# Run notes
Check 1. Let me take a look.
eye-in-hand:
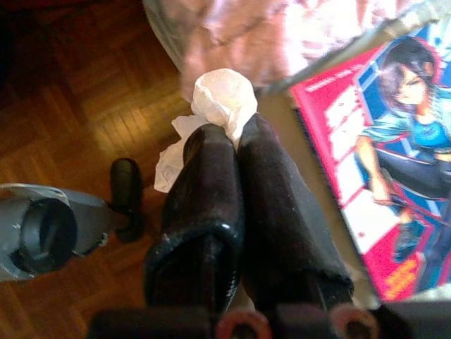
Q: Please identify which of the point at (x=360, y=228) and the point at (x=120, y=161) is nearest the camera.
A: the point at (x=360, y=228)
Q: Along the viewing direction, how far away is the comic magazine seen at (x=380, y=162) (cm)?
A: 23.5 centimetres
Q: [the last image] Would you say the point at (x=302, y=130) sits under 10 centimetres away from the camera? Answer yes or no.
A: no
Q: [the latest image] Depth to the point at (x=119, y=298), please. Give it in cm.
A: 68.9 centimetres
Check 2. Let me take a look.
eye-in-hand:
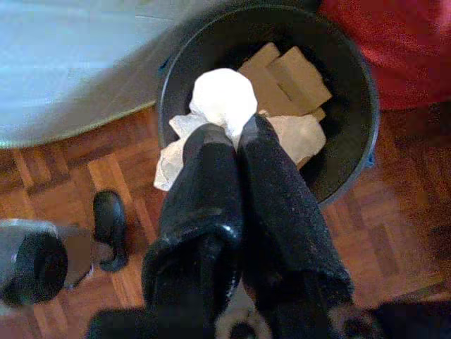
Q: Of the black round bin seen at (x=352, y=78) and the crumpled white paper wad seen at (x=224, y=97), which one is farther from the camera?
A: the black round bin
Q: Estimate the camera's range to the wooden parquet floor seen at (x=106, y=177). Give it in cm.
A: 68.2 centimetres
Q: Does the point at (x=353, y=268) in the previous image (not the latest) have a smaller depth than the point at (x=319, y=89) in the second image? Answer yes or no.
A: yes
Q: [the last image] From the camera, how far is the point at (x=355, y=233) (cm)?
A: 64.9 centimetres
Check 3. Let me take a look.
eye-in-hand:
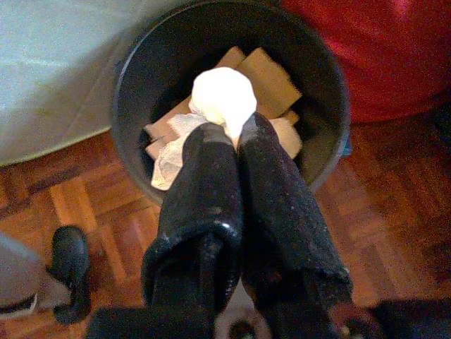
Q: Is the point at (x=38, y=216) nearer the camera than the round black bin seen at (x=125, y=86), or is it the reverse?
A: the round black bin seen at (x=125, y=86)
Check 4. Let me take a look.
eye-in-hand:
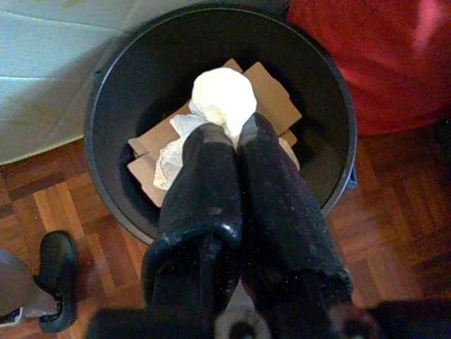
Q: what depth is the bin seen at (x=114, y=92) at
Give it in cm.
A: 32.5 centimetres
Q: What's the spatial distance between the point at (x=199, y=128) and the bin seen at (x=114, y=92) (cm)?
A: 28.3 centimetres
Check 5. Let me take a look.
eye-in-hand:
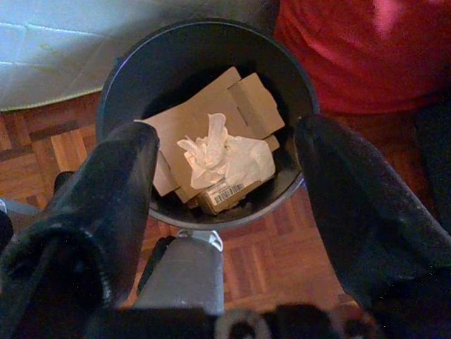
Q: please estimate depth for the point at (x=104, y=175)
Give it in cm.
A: 6.2 centimetres
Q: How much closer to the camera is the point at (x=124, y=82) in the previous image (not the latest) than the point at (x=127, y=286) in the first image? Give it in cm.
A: 35.5 centimetres
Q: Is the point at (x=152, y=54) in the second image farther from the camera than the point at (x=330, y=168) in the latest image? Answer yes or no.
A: yes
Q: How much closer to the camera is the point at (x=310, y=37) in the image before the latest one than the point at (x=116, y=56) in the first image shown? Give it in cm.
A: 34.7 centimetres
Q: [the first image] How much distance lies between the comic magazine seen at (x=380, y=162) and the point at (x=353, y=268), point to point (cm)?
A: 10.3 centimetres
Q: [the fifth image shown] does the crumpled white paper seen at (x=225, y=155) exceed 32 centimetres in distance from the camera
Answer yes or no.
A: yes
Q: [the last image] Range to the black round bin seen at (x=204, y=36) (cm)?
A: 42.7 centimetres
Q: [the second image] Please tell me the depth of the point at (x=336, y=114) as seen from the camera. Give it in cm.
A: 44.0 centimetres
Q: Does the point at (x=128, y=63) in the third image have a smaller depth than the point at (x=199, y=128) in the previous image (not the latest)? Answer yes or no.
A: no
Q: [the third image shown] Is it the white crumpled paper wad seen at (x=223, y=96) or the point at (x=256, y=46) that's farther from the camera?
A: the point at (x=256, y=46)
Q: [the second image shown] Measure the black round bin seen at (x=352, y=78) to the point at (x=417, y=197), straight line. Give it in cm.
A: 41.6 centimetres
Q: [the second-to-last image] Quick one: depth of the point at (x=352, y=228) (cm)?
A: 59.0 centimetres
